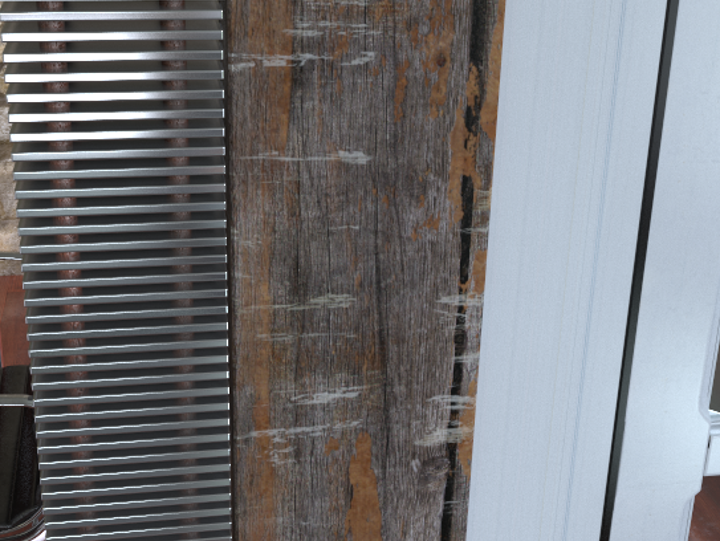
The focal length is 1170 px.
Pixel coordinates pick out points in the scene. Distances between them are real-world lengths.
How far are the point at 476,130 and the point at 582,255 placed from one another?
11cm

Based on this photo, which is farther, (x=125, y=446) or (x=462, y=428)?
(x=462, y=428)

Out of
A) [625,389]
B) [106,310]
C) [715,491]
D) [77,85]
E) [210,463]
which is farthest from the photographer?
[715,491]

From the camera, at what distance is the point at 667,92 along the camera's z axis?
68cm

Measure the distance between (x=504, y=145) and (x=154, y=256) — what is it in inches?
8.3

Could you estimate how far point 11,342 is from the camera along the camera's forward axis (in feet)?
11.1

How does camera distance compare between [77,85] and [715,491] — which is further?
[715,491]

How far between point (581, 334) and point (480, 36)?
0.69 feet

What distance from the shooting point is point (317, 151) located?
2.14 feet

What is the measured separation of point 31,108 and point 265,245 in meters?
0.15

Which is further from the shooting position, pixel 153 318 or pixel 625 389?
pixel 625 389

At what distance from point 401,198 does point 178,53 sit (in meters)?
0.15

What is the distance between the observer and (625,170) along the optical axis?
70 cm

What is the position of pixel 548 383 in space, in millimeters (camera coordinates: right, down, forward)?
(120, 72, 752)

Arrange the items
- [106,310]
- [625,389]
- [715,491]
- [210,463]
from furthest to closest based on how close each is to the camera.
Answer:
[715,491], [625,389], [210,463], [106,310]

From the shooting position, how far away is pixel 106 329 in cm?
66

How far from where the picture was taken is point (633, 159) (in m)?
0.70

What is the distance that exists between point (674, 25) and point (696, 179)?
10 cm

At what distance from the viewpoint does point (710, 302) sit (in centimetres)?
75

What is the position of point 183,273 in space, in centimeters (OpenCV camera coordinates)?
(-10, 0, 66)

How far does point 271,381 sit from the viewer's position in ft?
2.32

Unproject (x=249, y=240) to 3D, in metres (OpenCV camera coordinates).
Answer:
(-0.06, -0.02, 0.67)

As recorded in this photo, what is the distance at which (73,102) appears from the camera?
24.6 inches
